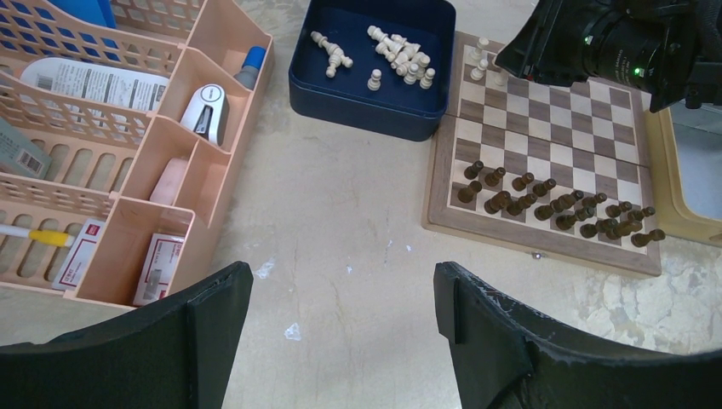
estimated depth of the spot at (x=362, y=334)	14.7 in
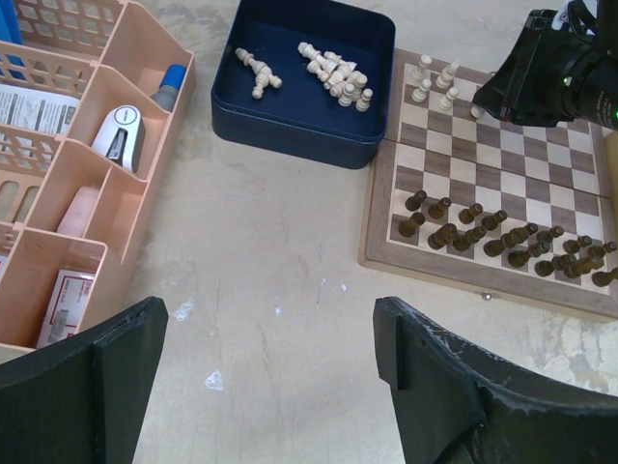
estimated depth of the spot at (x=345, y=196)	18.0 in
